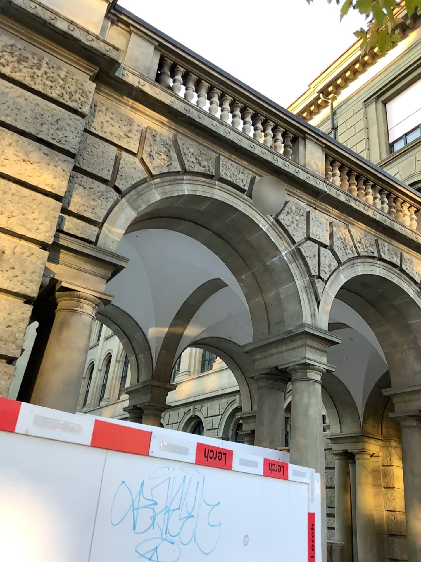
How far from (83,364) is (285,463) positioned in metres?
2.13

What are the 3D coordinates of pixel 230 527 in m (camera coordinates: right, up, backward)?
(0.16, -1.96, -3.64)

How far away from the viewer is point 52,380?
13.1 ft

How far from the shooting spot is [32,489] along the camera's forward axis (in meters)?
2.34

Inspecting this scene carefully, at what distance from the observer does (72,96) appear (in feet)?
15.5

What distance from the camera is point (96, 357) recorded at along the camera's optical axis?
169 inches

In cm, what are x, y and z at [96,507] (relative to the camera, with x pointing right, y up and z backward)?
(-64, -131, -263)

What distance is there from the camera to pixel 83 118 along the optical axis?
15.6 feet

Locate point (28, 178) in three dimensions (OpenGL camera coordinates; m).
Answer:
(-1.60, 0.86, -4.13)

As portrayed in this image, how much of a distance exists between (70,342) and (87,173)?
5.57ft

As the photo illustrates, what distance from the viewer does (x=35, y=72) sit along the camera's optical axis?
454 centimetres

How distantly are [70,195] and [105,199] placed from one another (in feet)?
1.48

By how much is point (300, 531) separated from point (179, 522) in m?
1.97

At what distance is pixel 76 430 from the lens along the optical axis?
2588 millimetres

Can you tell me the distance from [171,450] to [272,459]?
4.68ft

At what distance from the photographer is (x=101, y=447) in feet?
8.98

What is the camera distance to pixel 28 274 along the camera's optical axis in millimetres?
3896
